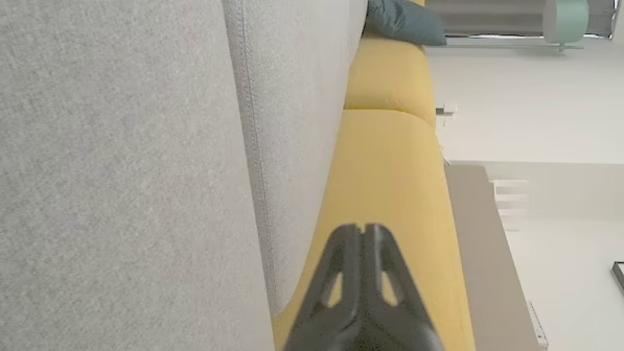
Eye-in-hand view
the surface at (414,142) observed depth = 1530 mm.
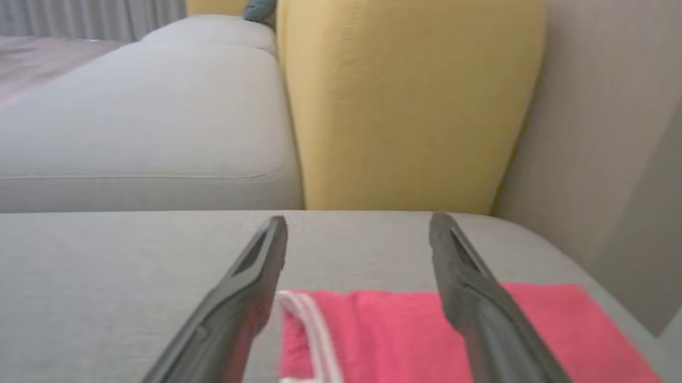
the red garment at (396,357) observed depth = 178 mm.
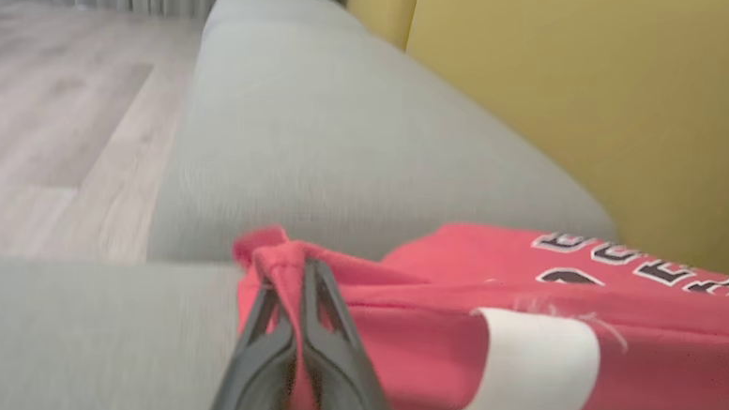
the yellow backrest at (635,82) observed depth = 664 mm.
